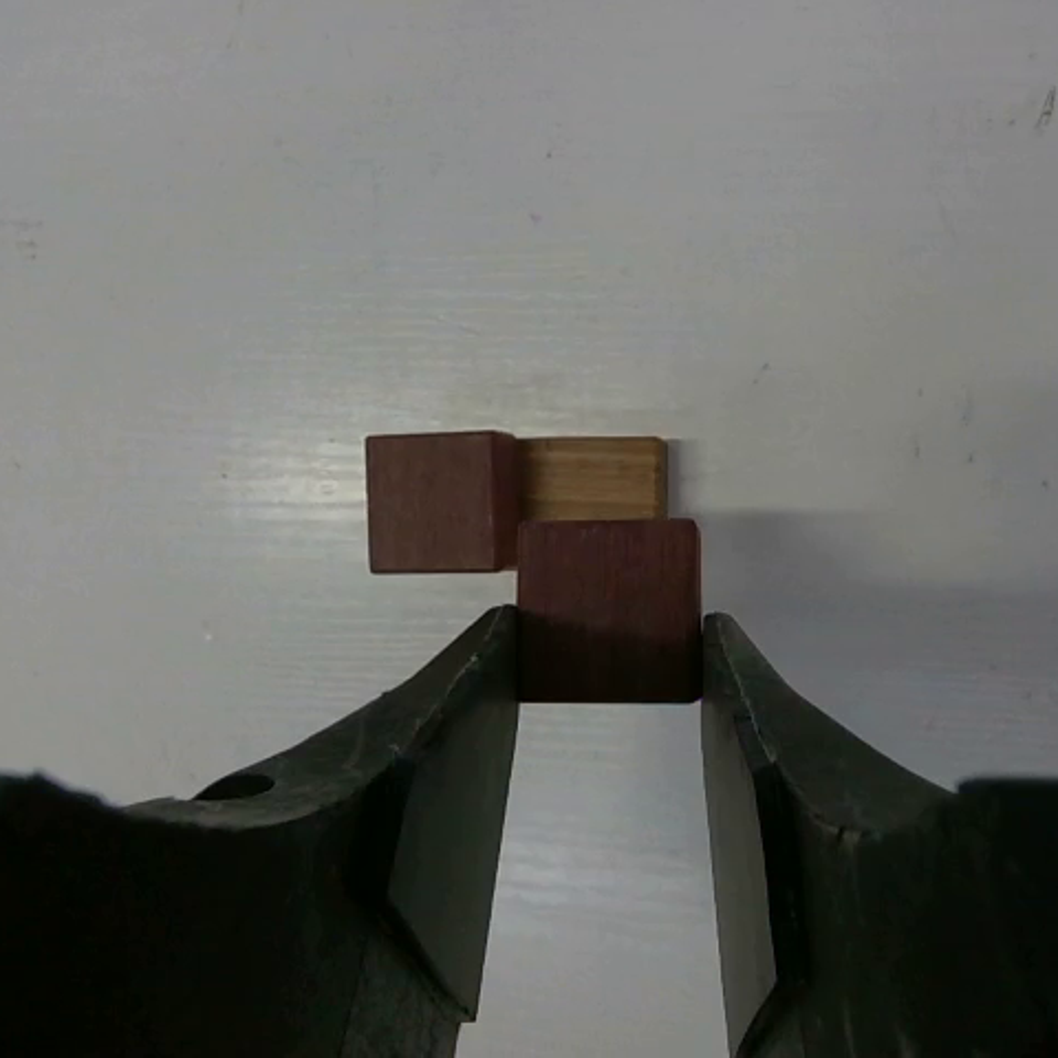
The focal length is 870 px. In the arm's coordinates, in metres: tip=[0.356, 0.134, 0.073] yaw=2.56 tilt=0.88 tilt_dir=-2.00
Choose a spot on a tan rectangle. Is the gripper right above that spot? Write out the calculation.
Tan rectangle: pixel (576, 479)
Where the gripper would land: (609, 633)
Offset right in the picture ≈ -0.017 m
Offset up in the picture ≈ 0.030 m
Picture right, in the arm's axes = (cos(yaw), sin(yaw)) = (cos(2.56), sin(2.56)) = (-0.836, 0.549)
Picture up, in the arm's axes = (-sin(yaw), cos(yaw)) = (-0.549, -0.836)
Move = offset right * picture right + offset up * picture up = -0.017 * (-0.836, 0.549) + 0.030 * (-0.549, -0.836) = (-0.002, -0.034) m
Target = tip + move = (0.356, 0.134) + (-0.002, -0.034) = (0.354, 0.100) m
Length of the move = sqrt((-0.002)^2 + (-0.034)^2) = 0.034 m
Lined up (within 0.02 m)? 0.034 >= 0.02, so no
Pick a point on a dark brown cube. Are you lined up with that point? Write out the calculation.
Dark brown cube: pixel (607, 589)
Where the gripper would land: (609, 633)
Offset right in the picture ≈ 0.001 m
Offset up in the picture ≈ 0.008 m
Picture right, in the arm's axes = (cos(yaw), sin(yaw)) = (cos(2.56), sin(2.56)) = (-0.836, 0.549)
Picture up, in the arm's axes = (-sin(yaw), cos(yaw)) = (-0.549, -0.836)
Move = offset right * picture right + offset up * picture up = 0.001 * (-0.836, 0.549) + 0.008 * (-0.549, -0.836) = (-0.005, -0.006) m
Target = tip + move = (0.356, 0.134) + (-0.005, -0.006) = (0.351, 0.128) m
Length of the move = sqrt((-0.005)^2 + (-0.006)^2) = 0.008 m
Lined up (within 0.02 m)? 0.008 < 0.02, so yes
